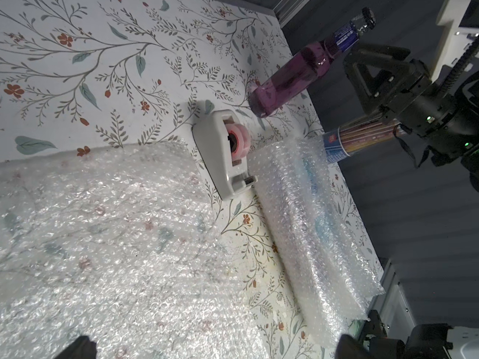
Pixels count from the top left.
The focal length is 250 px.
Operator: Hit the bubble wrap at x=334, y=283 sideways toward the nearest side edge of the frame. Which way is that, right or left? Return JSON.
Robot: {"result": "right"}
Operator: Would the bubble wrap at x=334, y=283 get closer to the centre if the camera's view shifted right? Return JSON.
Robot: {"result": "yes"}
